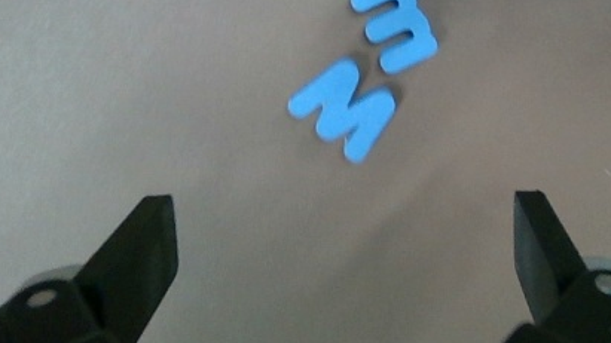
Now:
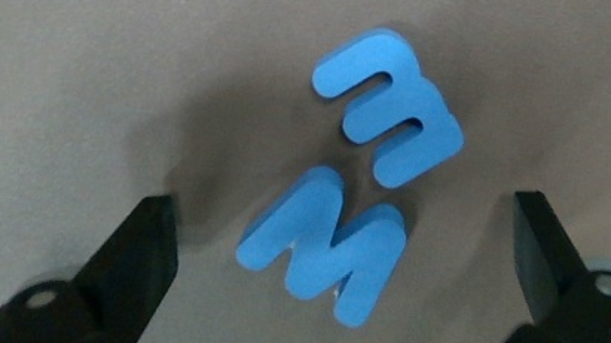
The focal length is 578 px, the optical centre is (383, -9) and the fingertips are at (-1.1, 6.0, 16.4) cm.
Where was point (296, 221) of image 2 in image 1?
[328, 90]
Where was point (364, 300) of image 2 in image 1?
[364, 145]
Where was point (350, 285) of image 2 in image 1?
[355, 135]
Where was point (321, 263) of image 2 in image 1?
[340, 118]
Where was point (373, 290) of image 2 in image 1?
[370, 139]
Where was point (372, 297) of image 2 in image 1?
[369, 143]
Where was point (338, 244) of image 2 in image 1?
[352, 106]
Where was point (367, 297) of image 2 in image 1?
[366, 143]
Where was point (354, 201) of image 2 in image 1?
[366, 79]
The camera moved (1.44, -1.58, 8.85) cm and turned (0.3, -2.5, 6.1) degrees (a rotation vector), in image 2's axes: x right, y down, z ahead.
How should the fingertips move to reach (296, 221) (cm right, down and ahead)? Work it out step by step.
Match in image 1: (328, 90)
Lens distortion: small
Corrected for the turn = (328, 90) rotated by (-0.3, 2.5, -6.1) degrees = (364, 97)
Disparity in y = 97 - 221 = -124 px
Pixels from centre = 97 - (-9) = 106 px
Depth = (focal length · move down - pixels from centre · move ahead) / disparity = (578 · (-1.58) - 106 · 8.85) / (-124) = (-913.24 - 938.1) / (-124) = -1851.34 / (-124) = 14.9 cm
Right of the camera = (x - centre x) · depth / focal length = (296 - 383) · 14.9 / 578 = -2.2 cm
Down from the camera = (y - centre y) · depth / focal length = (221 - (-9)) · 14.9 / 578 = 5.9 cm
Offset = (right, down, depth) - fingertips = (-2.2, 5.9, 14.9) - (-1.1, 6.0, 16.4) = (-1.1, -0.1, -1.5) cm
Between the fingers? yes
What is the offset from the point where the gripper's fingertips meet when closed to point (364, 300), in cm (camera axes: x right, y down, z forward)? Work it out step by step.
Match in image 1: (364, 145)
Lens distortion: small
Corrected for the turn = (364, 145) rotated by (-0.3, 2.5, -6.1) degrees = (406, 148)
Disparity in y = 148 - 300 = -152 px
Pixels from centre = 148 - (-9) = 157 px
Depth = (focal length · move down - pixels from centre · move ahead) / disparity = (578 · (-1.58) - 157 · 8.85) / (-152) = (-913.24 - 1389.45) / (-152) = -2302.69 / (-152) = 15.1 cm
Right of the camera = (x - centre x) · depth / focal length = (364 - 383) · 15.1 / 578 = -0.5 cm
Down from the camera = (y - centre y) · depth / focal length = (300 - (-9)) · 15.1 / 578 = 8.1 cm
Offset = (right, down, depth) - fingertips = (-0.5, 8.1, 15.1) - (-1.1, 6.0, 16.4) = (0.6, 2.1, -1.3) cm
Between the fingers? no
